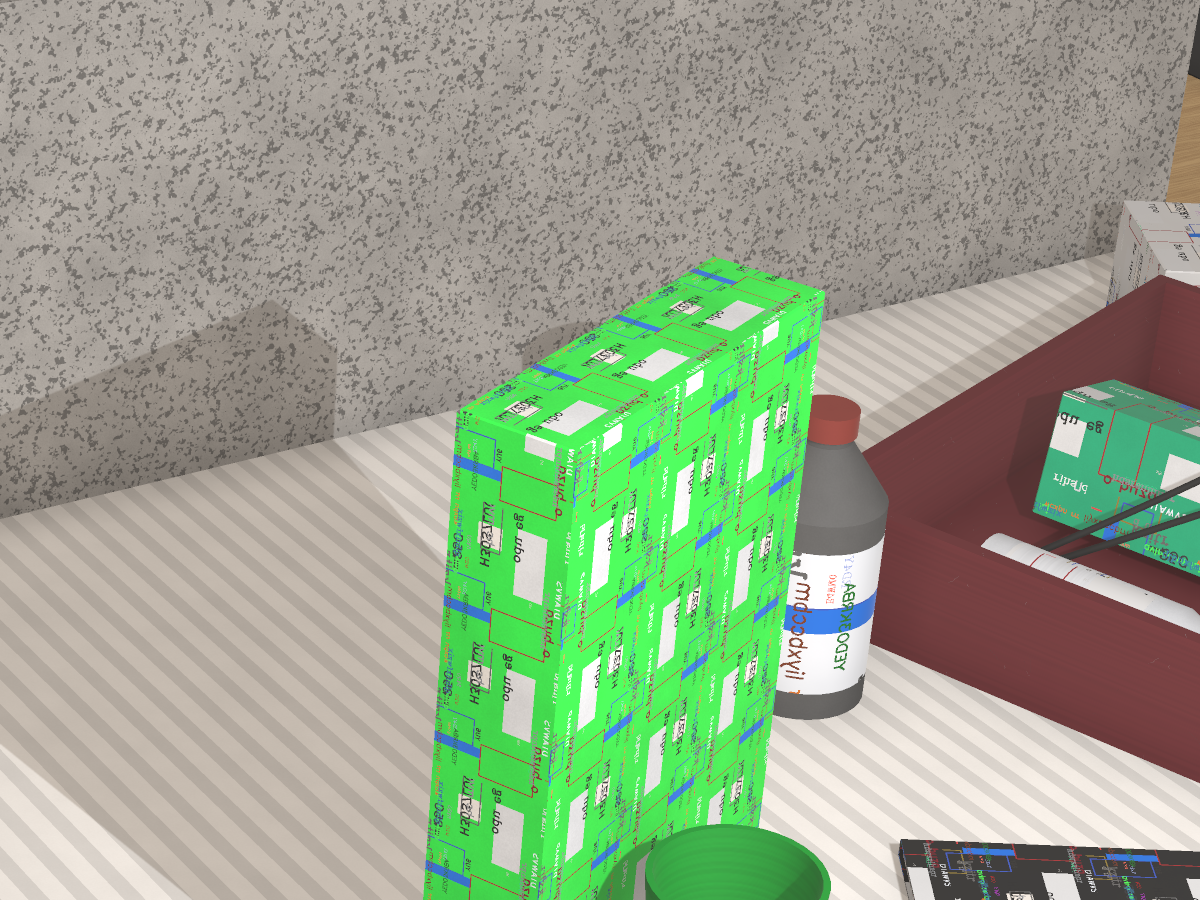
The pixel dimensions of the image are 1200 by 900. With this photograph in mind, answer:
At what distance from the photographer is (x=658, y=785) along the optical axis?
1.349 metres

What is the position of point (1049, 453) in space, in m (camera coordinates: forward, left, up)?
(1.817, -0.252, -0.002)

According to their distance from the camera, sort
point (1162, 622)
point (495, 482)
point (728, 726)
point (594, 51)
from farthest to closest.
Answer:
1. point (594, 51)
2. point (1162, 622)
3. point (728, 726)
4. point (495, 482)

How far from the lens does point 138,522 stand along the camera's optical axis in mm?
1764

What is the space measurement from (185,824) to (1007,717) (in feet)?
1.409

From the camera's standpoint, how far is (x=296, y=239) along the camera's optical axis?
1796mm

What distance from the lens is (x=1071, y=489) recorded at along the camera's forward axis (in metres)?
1.812

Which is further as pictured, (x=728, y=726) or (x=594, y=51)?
(x=594, y=51)

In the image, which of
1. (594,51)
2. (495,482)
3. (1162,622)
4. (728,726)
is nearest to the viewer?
(495,482)

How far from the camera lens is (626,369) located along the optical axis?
1.258m

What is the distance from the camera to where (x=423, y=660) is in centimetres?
165.8

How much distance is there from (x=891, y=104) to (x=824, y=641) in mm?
525

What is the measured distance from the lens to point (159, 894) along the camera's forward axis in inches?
57.34

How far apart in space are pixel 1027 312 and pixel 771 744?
1.934ft

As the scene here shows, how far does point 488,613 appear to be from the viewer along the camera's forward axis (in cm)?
124.2

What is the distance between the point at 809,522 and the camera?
1587 mm

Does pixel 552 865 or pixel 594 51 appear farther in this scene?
pixel 594 51

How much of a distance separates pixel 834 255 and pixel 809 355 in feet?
2.354

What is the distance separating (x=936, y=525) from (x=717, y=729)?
0.474m

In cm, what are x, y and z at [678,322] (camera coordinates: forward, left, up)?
(130.1, -3.2, 5.1)

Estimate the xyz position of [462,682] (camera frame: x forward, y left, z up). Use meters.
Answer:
(1.261, 0.054, -0.091)

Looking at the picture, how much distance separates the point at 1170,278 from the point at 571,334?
1.224 feet

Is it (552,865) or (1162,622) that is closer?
(552,865)
